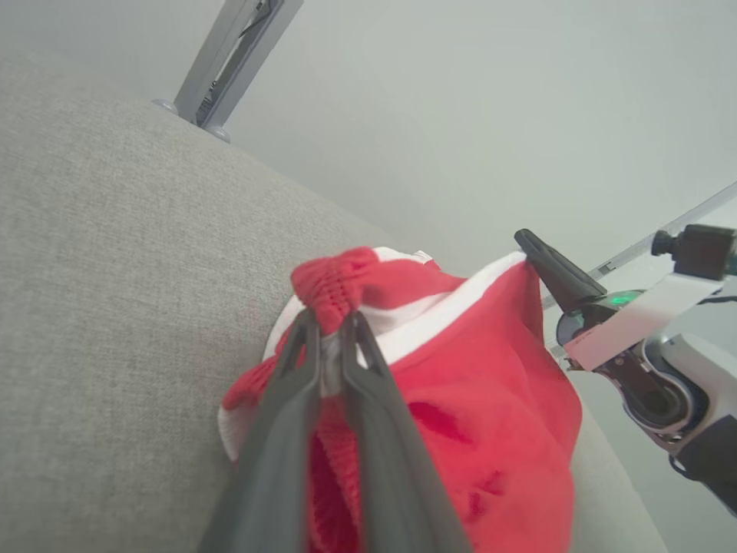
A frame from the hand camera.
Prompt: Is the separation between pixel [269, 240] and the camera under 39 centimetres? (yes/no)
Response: Yes

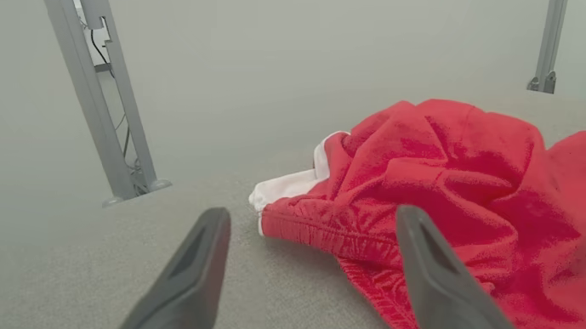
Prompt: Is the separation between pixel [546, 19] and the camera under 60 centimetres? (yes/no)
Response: No

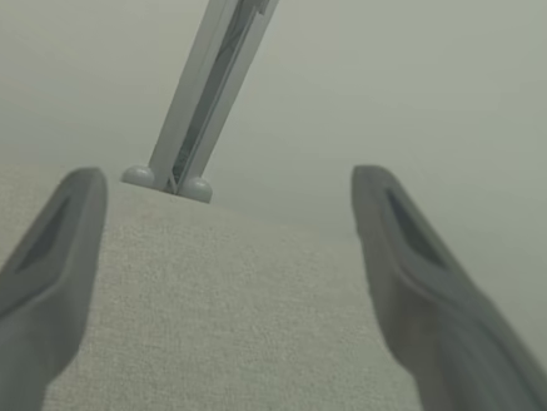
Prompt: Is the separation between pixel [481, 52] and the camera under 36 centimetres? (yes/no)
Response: No

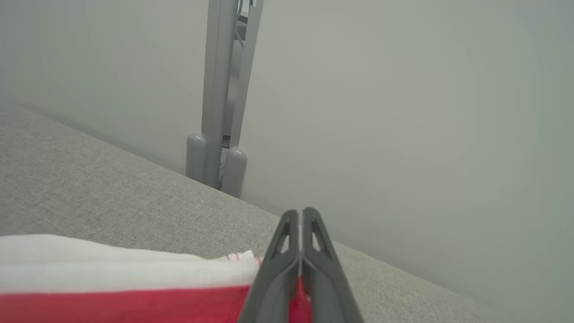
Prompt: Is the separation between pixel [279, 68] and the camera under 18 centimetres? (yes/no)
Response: No

